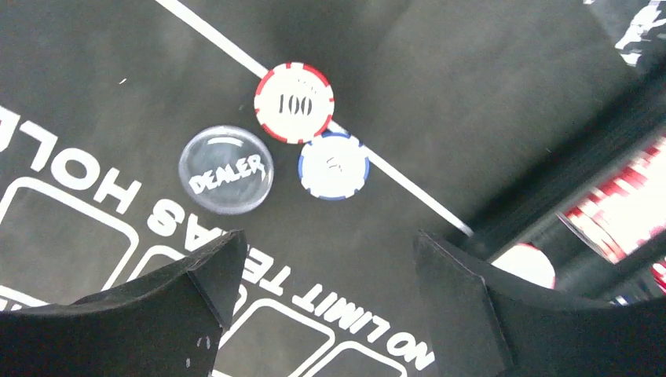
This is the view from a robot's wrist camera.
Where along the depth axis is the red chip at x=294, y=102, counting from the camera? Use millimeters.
roughly 173 mm

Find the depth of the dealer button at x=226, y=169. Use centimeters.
roughly 18.6 cm

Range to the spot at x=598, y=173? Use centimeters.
roughly 17.3 cm

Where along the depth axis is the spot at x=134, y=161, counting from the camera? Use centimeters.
roughly 18.4 cm

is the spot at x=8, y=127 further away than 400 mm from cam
no

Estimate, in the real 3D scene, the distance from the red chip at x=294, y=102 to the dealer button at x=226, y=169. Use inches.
roughly 2.1 in

